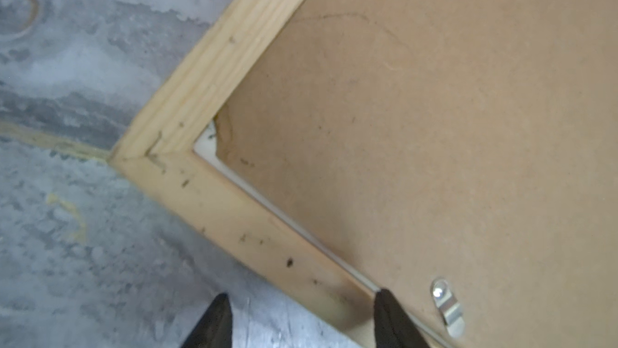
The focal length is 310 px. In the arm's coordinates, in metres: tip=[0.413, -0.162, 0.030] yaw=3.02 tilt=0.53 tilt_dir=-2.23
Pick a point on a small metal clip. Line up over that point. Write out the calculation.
Small metal clip: pixel (447, 304)
Where the gripper would land: (294, 301)
Gap right in the image ≈ 0.064 m
Gap up in the image ≈ -0.014 m
Image right, in the arm's axes = (cos(yaw), sin(yaw)) = (cos(3.02), sin(3.02)) = (-0.993, 0.121)
Image up, in the arm's axes = (-sin(yaw), cos(yaw)) = (-0.121, -0.993)
Move = gap right · image right + gap up · image up = 0.064 · (-0.993, 0.121) + (-0.014) · (-0.121, -0.993) = (-0.062, 0.022) m
New position = tip + move = (0.413, -0.162) + (-0.062, 0.022) = (0.351, -0.140) m
Length of the move = √((-0.062)² + 0.022²) = 0.066 m
Already lined up (within 0.02 m)? 0.066 ≥ 0.02, so no
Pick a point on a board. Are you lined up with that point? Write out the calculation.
Board: pixel (490, 113)
Where the gripper would land: (294, 301)
Gap right in the image ≈ 0.084 m
Gap up in the image ≈ 0.057 m
Image right, in the arm's axes = (cos(yaw), sin(yaw)) = (cos(3.02), sin(3.02)) = (-0.993, 0.121)
Image up, in the arm's axes = (-sin(yaw), cos(yaw)) = (-0.121, -0.993)
Move = gap right · image right + gap up · image up = 0.084 · (-0.993, 0.121) + 0.057 · (-0.121, -0.993) = (-0.090, -0.046) m
New position = tip + move = (0.413, -0.162) + (-0.090, -0.046) = (0.323, -0.208) m
Length of the move = √((-0.090)² + (-0.046)²) = 0.101 m
Lined up (within 0.02 m)? 0.101 ≥ 0.02, so no
